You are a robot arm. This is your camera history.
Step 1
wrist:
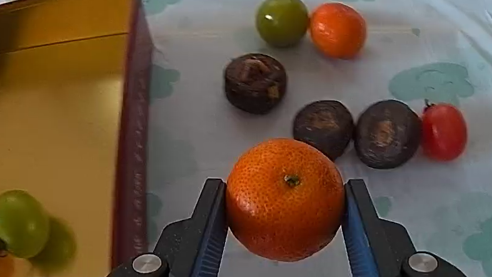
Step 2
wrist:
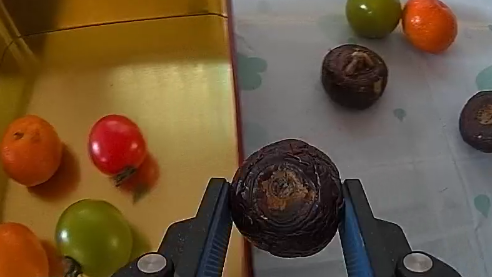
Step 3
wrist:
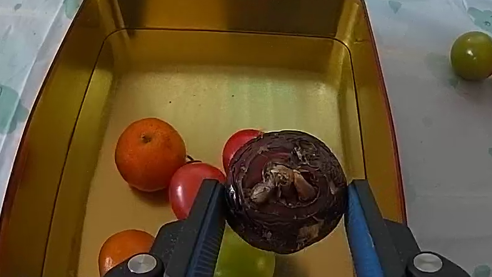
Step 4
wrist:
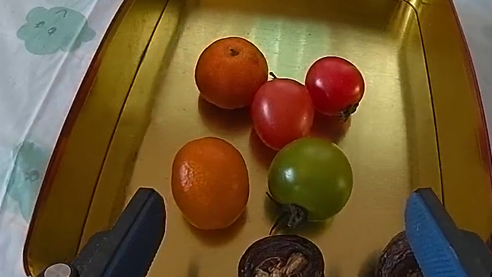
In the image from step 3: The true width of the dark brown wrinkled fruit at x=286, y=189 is 4 centimeters.
